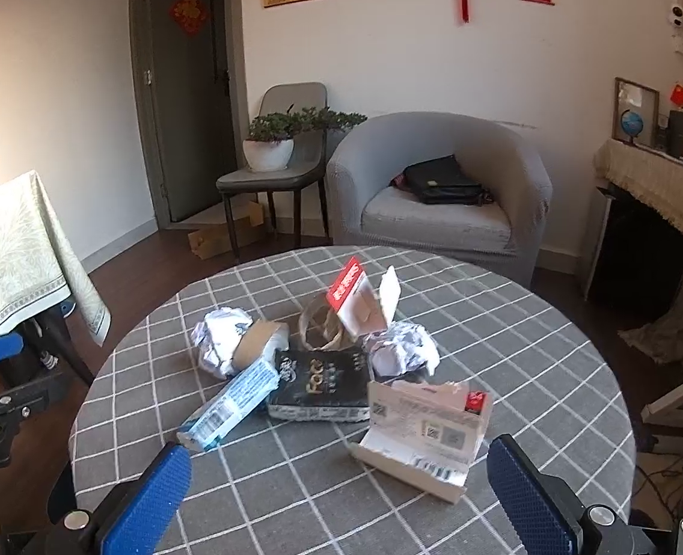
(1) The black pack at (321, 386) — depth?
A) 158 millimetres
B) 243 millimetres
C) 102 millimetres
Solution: B
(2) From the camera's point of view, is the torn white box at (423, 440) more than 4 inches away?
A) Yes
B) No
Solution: A
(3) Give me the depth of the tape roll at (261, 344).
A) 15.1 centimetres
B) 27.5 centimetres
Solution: B
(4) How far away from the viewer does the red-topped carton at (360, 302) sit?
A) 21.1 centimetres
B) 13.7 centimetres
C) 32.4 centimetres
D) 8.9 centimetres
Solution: C
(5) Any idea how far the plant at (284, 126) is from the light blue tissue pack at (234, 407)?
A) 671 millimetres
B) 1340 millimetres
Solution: B
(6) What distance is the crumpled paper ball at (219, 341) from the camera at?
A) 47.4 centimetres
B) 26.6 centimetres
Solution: B
